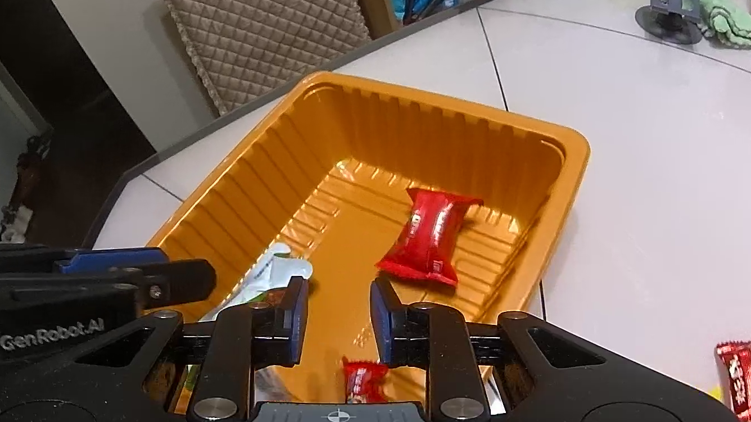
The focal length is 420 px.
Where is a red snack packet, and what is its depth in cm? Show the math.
Position in the image: (426, 234)
Endpoints: (414, 282), (443, 191)
Size in the image = √((443 − 414)² + (282 − 191)²) = 96 px
Real size ≈ 5.8 cm
Distance from the camera = focal length × real size / size in the image = 420 × 5.8 / 96 = 25.4 cm
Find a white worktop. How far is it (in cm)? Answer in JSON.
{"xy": [677, 191], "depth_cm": 23.3}
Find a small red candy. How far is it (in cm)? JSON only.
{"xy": [362, 380], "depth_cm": 20.7}
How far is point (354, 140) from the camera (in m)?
0.331
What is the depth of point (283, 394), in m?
0.219
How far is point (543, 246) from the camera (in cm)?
17.9
